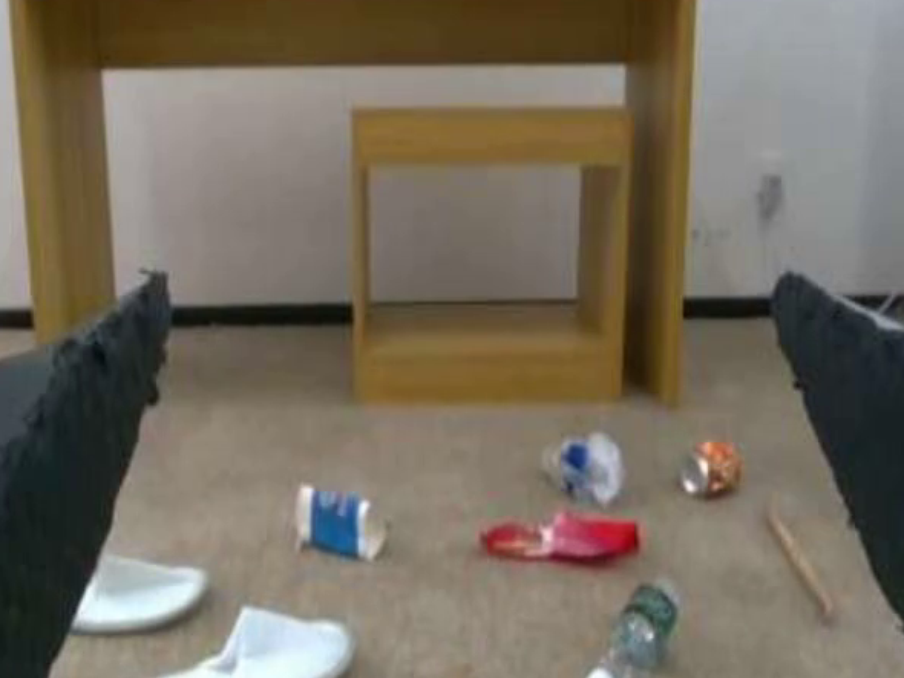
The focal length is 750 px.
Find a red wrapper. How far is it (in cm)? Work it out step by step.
Pixel: (590, 539)
Opposite edges: (481, 536), (639, 536)
Apparent size = 639 − 481 = 158 px
Physical size ≈ 22.6 cm
Distance from the camera = focal length × physical size / apparent size = 750 × 22.6 / 158 = 107.3 cm
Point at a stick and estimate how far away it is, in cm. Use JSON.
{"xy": [799, 562], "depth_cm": 103.2}
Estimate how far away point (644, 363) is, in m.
1.68
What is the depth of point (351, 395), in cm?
166.2
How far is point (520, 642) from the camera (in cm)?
91.5
